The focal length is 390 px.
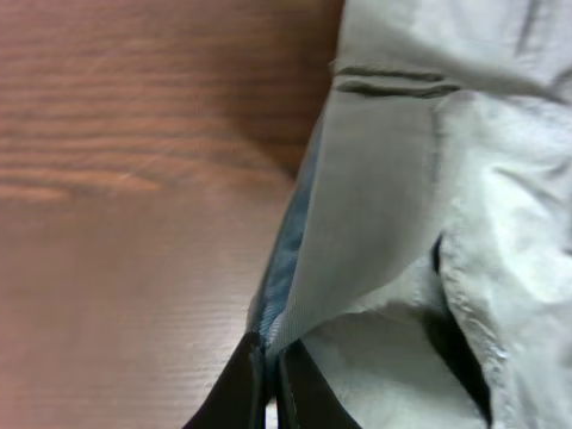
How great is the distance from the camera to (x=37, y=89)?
0.238 metres

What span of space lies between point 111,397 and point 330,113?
22.4cm

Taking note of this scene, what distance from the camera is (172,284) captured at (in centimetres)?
24.0

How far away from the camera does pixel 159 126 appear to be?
0.784 feet

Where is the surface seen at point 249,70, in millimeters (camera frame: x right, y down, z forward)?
(-23, -89, 239)

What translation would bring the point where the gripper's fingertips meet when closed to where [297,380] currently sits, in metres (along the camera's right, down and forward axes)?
(0.006, -0.005, -0.028)

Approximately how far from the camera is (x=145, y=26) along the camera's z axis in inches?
9.38

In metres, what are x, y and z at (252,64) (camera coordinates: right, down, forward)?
(-0.021, -0.093, 0.239)

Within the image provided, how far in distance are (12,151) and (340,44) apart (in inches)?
8.53

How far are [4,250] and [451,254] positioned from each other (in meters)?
0.276

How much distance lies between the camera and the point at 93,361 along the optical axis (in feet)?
0.787

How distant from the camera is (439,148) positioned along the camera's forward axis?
23.1 centimetres

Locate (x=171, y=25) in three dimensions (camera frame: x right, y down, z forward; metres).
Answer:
(-0.072, -0.118, 0.238)

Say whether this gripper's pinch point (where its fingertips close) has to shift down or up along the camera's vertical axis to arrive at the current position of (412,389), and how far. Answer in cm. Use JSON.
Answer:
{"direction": "down", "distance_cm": 6.4}

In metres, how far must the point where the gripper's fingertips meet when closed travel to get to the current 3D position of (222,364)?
0.161

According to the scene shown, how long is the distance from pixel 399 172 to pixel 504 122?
6.6 centimetres

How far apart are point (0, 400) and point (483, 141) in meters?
0.339

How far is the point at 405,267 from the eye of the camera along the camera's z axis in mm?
225

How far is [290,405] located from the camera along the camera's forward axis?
0.061 meters

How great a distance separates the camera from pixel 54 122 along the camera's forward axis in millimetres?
238

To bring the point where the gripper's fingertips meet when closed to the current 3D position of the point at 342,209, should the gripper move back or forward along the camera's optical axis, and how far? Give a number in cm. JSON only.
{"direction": "forward", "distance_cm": 12.6}

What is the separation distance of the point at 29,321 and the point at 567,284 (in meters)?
0.329
